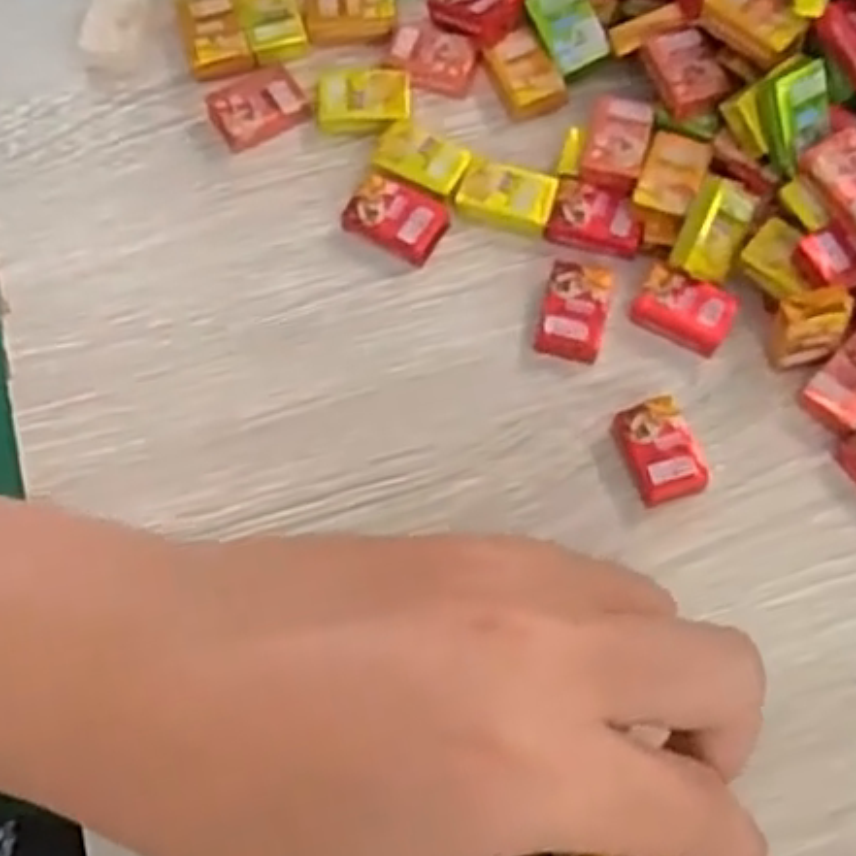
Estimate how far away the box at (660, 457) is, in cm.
30.9
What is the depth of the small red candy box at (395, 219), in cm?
33.6
